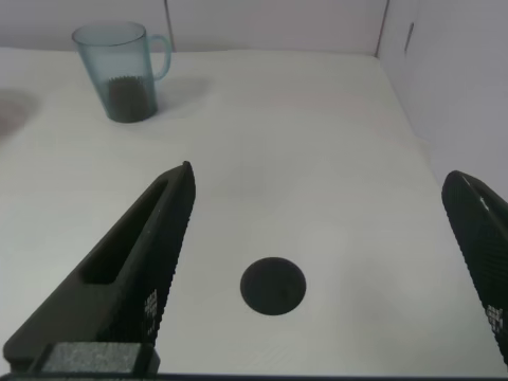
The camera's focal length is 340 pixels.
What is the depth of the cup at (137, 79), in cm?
43.4
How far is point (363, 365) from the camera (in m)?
0.264
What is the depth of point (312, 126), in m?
0.497
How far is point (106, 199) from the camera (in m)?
0.366
